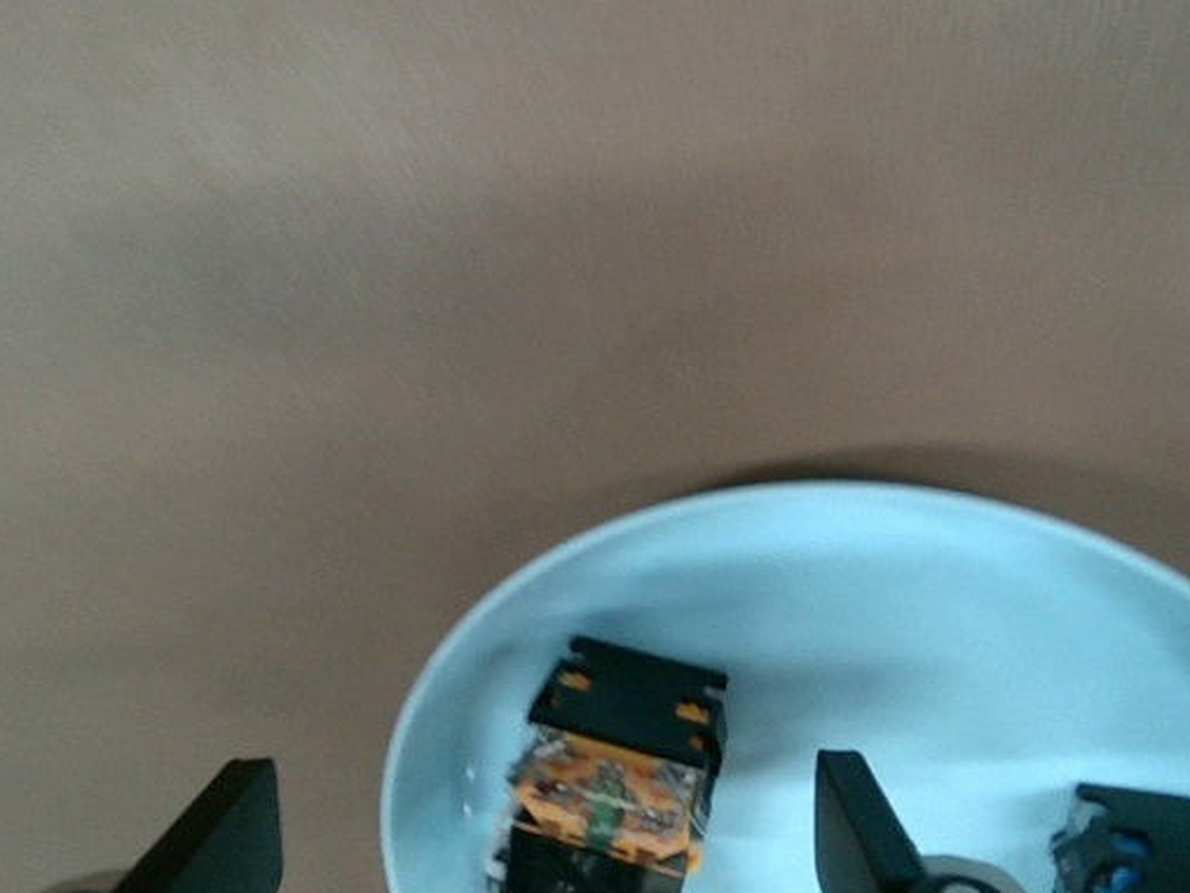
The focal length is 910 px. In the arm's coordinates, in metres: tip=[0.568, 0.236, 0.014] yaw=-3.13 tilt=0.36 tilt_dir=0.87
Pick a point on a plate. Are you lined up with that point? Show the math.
Plate: at (1008, 657)
Where the gripper would land: (555, 775)
Gap right in the picture: about 0.077 m
Gap up in the picture: about 0.021 m
Picture right, in the arm's axes = (cos(yaw), sin(yaw)) = (cos(-3.13), sin(-3.13)) = (-1.000, -0.012)
Picture up, in the arm's axes = (-sin(yaw), cos(yaw)) = (0.012, -1.000)
Move = gap right * picture right + gap up * picture up = 0.077 * (-1.000, -0.012) + 0.021 * (0.012, -1.000) = (-0.077, -0.022) m
Goal = tip + move = (0.568, 0.236) + (-0.077, -0.022) = (0.491, 0.214) m
Distance to move = sqrt((-0.077)^2 + (-0.022)^2) = 0.080 m
Lined up (within 0.02 m)? 0.080 >= 0.02, so no
